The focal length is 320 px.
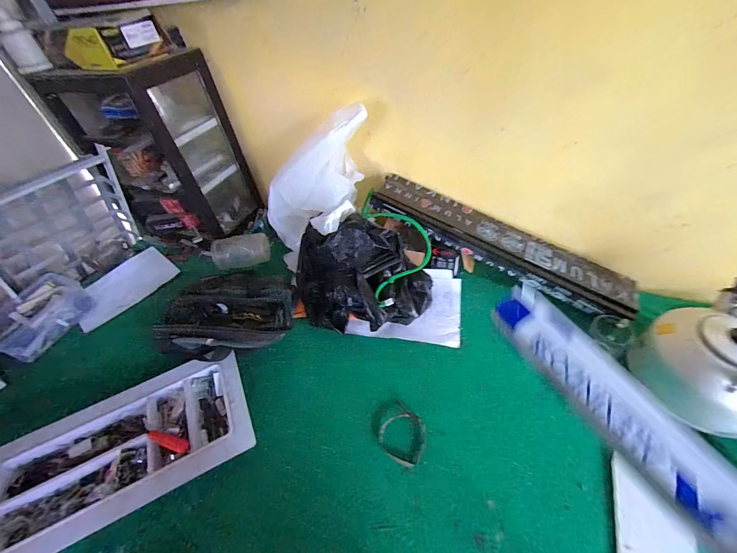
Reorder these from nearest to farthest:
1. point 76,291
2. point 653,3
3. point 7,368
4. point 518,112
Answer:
point 653,3
point 518,112
point 7,368
point 76,291

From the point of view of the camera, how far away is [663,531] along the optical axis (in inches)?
19.00

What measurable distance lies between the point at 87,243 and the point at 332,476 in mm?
1108

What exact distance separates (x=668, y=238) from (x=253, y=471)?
101.3 cm

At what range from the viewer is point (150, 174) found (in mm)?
1089

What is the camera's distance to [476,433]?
626 millimetres

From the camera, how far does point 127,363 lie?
44.19 inches

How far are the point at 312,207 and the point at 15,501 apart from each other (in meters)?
0.85

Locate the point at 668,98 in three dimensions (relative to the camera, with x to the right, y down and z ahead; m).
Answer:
(0.529, -0.314, 0.560)

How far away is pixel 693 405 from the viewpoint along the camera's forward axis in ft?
1.93

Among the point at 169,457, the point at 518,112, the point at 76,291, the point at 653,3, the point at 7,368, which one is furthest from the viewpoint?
the point at 76,291

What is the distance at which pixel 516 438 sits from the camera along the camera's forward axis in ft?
2.03

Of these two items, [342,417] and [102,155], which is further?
[102,155]

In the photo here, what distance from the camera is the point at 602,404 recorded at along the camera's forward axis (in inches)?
14.02

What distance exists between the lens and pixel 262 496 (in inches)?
23.07

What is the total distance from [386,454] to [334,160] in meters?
0.69

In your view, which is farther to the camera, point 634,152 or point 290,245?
point 290,245

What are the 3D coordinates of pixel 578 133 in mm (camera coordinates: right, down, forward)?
(430, -293, 650)

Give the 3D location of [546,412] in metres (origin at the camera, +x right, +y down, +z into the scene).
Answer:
(0.362, 0.276, 0.645)

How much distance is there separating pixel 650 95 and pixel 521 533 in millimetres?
787

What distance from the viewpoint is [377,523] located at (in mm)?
550

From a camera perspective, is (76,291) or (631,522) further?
(76,291)

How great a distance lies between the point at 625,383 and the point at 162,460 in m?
0.78
